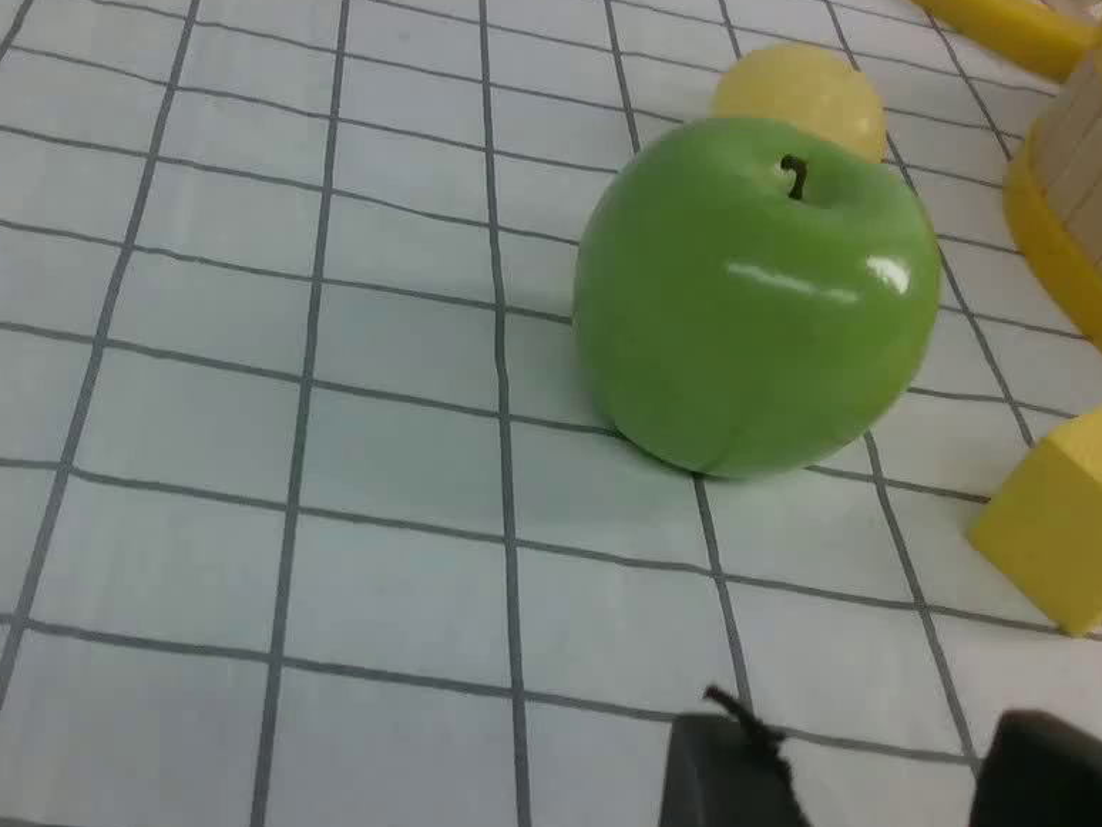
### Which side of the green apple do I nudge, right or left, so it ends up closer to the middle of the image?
right

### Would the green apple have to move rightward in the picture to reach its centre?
no

